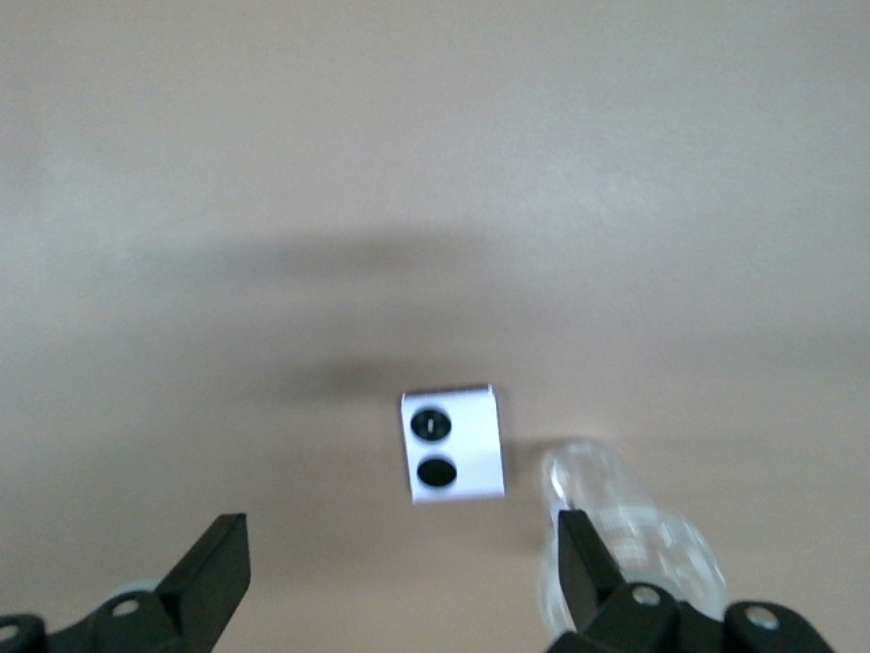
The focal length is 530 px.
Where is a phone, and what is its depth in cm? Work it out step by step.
Position in the image: (454, 444)
Opposite edges: (446, 391), (458, 499)
Apparent span = sqrt((458 - 446)^2 + (499 - 391)^2) = 109 px
Actual span ≈ 8.7 cm
Distance from the camera = focal length * actual span / apparent span = 530 * 8.7 / 109 = 42.3 cm
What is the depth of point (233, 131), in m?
0.387
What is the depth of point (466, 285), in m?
0.395
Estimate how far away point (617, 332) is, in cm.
39.4
